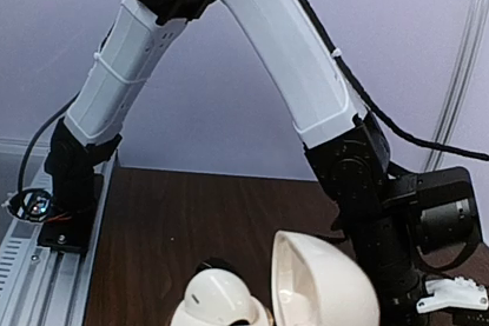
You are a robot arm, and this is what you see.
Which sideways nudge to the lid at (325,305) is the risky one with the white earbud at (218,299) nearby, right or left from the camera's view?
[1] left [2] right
[1]
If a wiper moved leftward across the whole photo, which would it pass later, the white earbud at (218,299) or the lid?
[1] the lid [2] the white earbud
[2]
